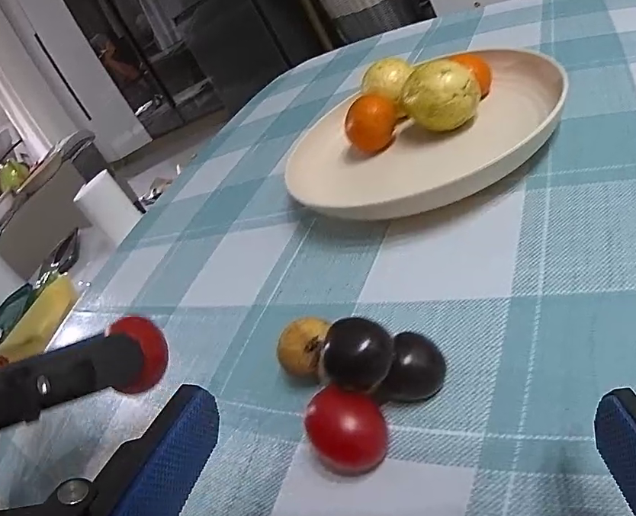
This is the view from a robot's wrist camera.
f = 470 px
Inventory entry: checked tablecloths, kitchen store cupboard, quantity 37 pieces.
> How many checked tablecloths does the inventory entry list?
The entry lists 37 pieces.
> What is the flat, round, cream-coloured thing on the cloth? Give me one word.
Plate
> What's the distance to the small brownish-yellow fruit at (x=300, y=344) from the camera position? Round it. Answer in a sentence.
The small brownish-yellow fruit at (x=300, y=344) is at a depth of 0.19 metres.
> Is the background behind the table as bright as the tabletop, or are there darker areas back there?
There are darker areas in the background, while the tabletop is brightly lit.
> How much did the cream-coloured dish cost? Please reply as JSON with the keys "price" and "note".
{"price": null, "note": "The photo can't show what it cost, so I can't tell."}
